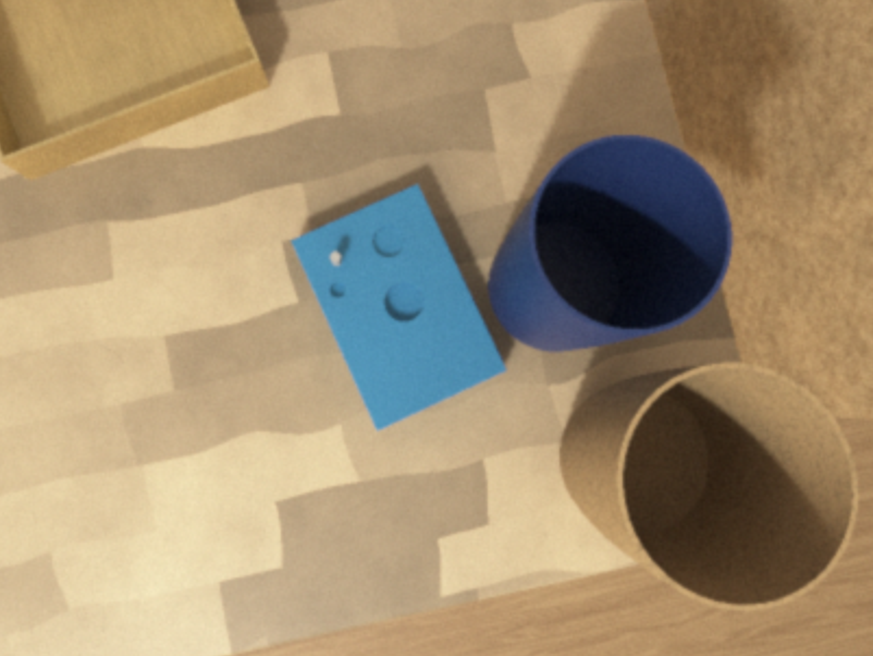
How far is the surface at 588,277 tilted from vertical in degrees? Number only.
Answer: 90
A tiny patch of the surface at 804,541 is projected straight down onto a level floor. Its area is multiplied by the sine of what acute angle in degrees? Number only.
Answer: 0
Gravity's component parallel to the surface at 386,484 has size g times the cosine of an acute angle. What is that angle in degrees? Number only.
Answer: 90
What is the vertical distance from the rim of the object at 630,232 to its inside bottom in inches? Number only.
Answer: 5.5
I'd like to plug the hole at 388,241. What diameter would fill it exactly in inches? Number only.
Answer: 0.7
